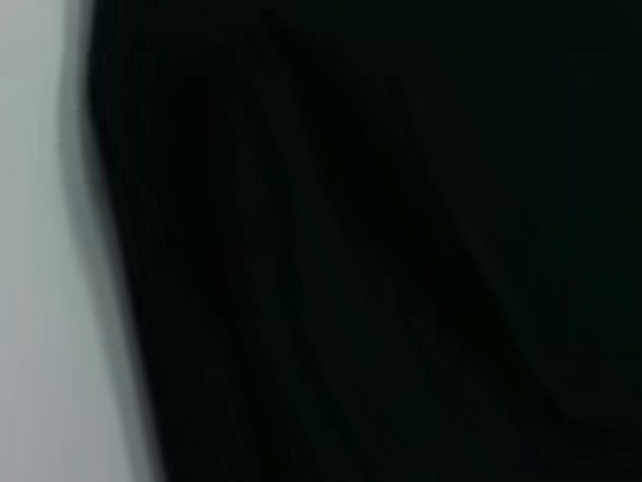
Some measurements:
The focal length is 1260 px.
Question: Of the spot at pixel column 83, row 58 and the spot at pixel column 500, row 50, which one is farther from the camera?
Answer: The spot at pixel column 500, row 50

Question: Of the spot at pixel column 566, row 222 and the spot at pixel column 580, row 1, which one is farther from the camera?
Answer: The spot at pixel column 580, row 1

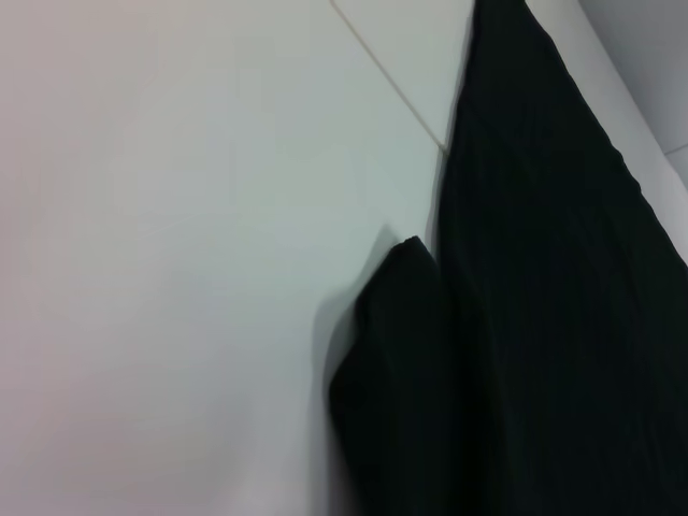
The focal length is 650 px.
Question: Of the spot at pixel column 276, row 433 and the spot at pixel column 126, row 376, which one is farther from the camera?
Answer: The spot at pixel column 276, row 433

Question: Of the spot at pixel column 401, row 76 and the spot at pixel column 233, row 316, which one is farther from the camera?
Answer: The spot at pixel column 401, row 76

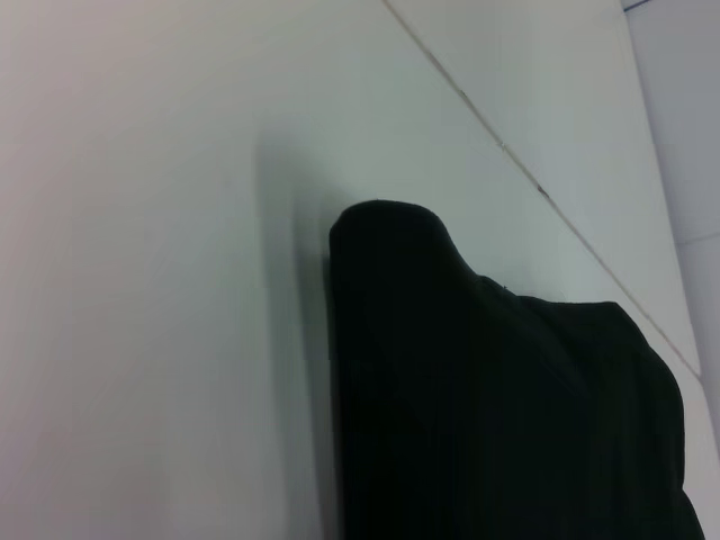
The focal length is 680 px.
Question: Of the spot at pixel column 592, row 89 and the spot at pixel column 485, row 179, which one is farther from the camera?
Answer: The spot at pixel column 592, row 89

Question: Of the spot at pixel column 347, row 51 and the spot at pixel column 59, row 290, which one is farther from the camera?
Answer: The spot at pixel column 347, row 51

